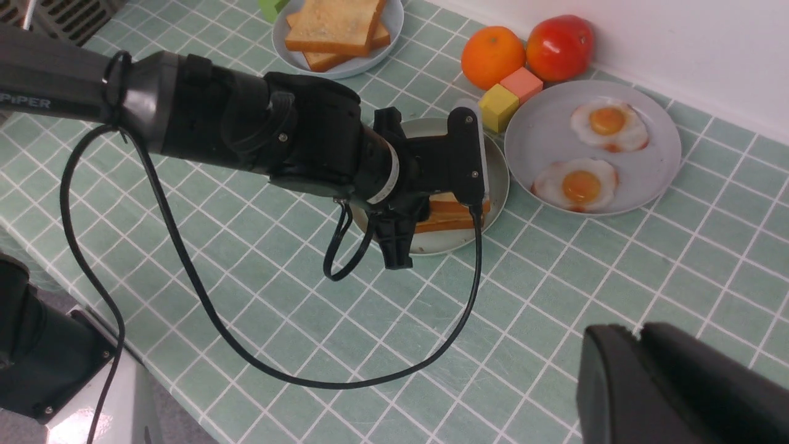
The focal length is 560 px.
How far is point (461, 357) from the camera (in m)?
0.549
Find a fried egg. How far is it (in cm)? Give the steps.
Position in the image: (576, 184)
Opposite edges: (532, 185), (617, 185)
Apparent span = 617 - 532 = 85 px
Real span ≈ 9.0 cm
Depth = focal length × real span / apparent span = 560 × 9.0 / 85 = 59.3 cm
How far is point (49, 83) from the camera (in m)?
0.288
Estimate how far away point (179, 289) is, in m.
0.635
